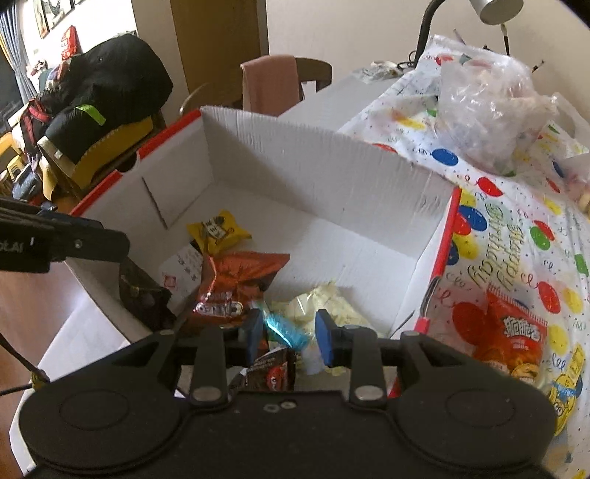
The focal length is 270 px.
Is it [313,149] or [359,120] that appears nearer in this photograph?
[313,149]

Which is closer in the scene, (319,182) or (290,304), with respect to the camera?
(290,304)

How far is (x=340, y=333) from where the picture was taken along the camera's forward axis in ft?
0.326

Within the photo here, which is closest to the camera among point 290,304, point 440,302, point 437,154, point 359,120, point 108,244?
point 108,244

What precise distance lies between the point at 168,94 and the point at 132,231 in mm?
1747

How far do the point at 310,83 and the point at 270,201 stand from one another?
0.589 meters

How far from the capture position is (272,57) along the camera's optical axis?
57.8 cm

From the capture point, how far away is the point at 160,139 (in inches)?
9.61

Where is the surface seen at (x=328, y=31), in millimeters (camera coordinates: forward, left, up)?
(744, -142, 782)

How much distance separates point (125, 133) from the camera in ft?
4.520

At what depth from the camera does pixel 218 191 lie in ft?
1.118

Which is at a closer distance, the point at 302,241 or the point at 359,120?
the point at 302,241

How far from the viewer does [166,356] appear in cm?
7.2

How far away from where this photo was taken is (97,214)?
211 millimetres

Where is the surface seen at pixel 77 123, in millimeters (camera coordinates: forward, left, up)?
(1019, 1125, 672)

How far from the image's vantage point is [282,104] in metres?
0.664

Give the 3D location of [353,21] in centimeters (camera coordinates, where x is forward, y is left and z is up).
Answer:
(66.8, -21.9, 77.0)

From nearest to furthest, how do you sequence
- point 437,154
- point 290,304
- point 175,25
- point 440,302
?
point 290,304 → point 440,302 → point 437,154 → point 175,25

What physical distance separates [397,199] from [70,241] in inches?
9.60

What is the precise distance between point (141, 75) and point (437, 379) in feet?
5.997

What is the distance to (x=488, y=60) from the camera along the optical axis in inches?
11.48

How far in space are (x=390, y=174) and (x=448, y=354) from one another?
0.180 metres

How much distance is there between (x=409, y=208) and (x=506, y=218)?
21.7cm
